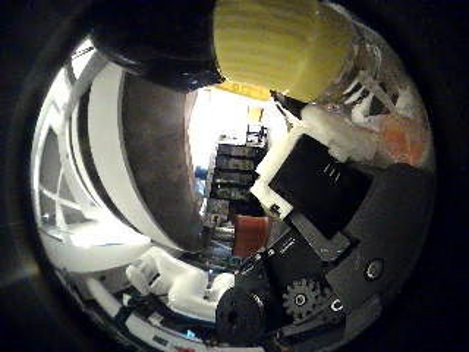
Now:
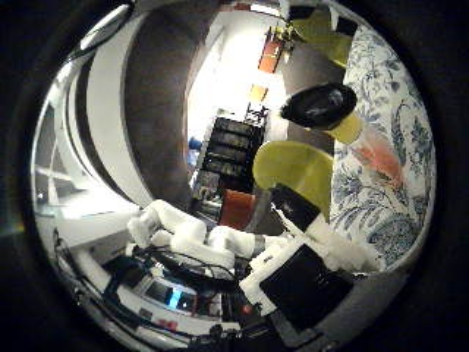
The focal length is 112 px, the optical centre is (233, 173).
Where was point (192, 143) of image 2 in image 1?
[198, 171]
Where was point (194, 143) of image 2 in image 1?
[199, 171]
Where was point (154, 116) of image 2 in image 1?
[156, 151]
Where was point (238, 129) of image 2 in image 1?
[241, 153]
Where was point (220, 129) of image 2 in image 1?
[224, 155]
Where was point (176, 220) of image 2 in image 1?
[174, 272]
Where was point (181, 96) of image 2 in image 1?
[180, 131]
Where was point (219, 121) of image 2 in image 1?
[221, 147]
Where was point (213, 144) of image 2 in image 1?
[218, 171]
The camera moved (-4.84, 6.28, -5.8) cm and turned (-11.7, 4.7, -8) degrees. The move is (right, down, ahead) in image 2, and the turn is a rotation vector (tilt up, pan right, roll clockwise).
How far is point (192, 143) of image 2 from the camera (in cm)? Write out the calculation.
In image 1: (198, 171)
Lens distortion: small
Without the rotation = (198, 171) rotated by (11.7, -4.7, 8) degrees = (189, 141)
Disparity in x = 189 − 192 = -3 px, too small to triangulate
Depth ≈ 360.6 cm
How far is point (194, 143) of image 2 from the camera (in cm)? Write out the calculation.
In image 1: (199, 171)
Lens distortion: small
Without the rotation = (199, 171) rotated by (11.7, -4.7, 8) degrees = (190, 142)
Disparity in x = 190 − 194 = -4 px, too small to triangulate
Depth ≈ 361.3 cm
